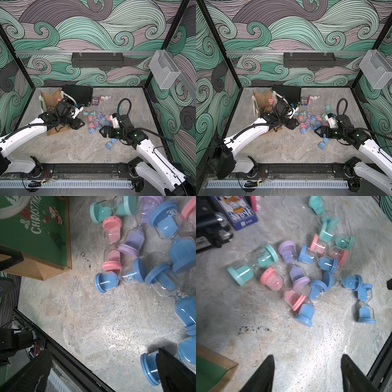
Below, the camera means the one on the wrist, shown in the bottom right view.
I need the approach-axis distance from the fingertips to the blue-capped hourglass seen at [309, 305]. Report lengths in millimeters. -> Approx. 157 mm.
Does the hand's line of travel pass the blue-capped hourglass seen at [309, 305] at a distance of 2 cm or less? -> Nope.
